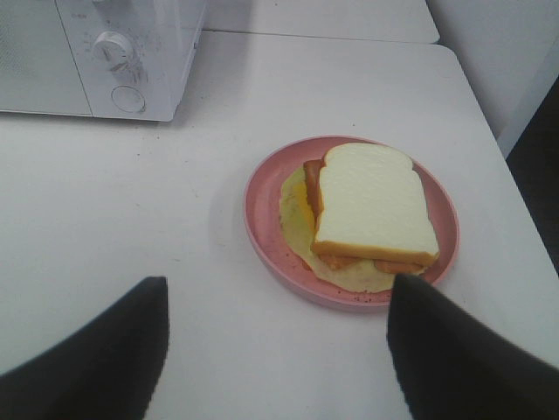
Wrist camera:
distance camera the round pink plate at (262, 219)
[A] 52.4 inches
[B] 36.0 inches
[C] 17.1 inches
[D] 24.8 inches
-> C
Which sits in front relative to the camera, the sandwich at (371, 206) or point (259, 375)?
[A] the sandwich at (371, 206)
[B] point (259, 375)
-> B
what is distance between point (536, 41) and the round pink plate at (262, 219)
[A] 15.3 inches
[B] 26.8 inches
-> A
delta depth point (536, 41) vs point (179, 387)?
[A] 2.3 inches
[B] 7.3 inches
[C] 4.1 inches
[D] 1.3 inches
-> B
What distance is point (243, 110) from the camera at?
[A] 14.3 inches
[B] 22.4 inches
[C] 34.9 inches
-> B
